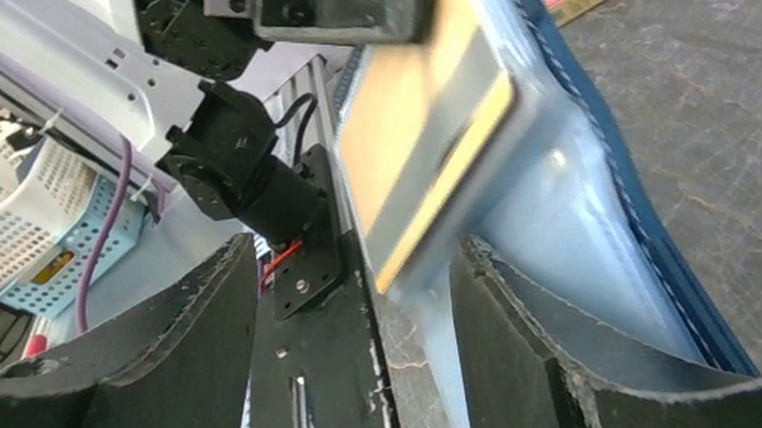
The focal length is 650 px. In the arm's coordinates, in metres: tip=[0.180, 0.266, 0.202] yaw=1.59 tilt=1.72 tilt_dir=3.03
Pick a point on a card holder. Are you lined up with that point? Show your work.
Card holder: pixel (583, 216)
Spot straight below the gripper: (391, 276)
Gap right in the picture ≈ 0.051 m
Gap up in the picture ≈ -0.025 m (measured parallel to the ground, though from here the point appears above the landing spot)
Picture right, in the arm's axes = (cos(yaw), sin(yaw)) = (cos(1.59), sin(1.59)) = (-0.019, 1.000)
Picture up, in the arm's axes = (-sin(yaw), cos(yaw)) = (-1.000, -0.019)
Move = gap right × picture right + gap up × picture up = 0.051 × (-0.019, 1.000) + (-0.025) × (-1.000, -0.019) = (0.024, 0.051) m
Goal = tip + move = (0.180, 0.266) + (0.024, 0.051) = (0.204, 0.317) m
Distance to move = √(0.024² + 0.051²) = 0.056 m
Lined up (within 0.02 m)? 0.056 ≥ 0.02, so no
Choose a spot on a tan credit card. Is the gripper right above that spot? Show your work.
Tan credit card: pixel (425, 131)
Spot straight below the gripper: (391, 276)
Gap right in the picture ≈ 0.028 m
Gap up in the picture ≈ 0.009 m
Picture right, in the arm's axes = (cos(yaw), sin(yaw)) = (cos(1.59), sin(1.59)) = (-0.019, 1.000)
Picture up, in the arm's axes = (-sin(yaw), cos(yaw)) = (-1.000, -0.019)
Move = gap right × picture right + gap up × picture up = 0.028 × (-0.019, 1.000) + 0.009 × (-1.000, -0.019) = (-0.010, 0.028) m
Goal = tip + move = (0.180, 0.266) + (-0.010, 0.028) = (0.170, 0.294) m
Distance to move = √((-0.010)² + 0.028²) = 0.030 m
Lined up (within 0.02 m)? 0.030 ≥ 0.02, so no
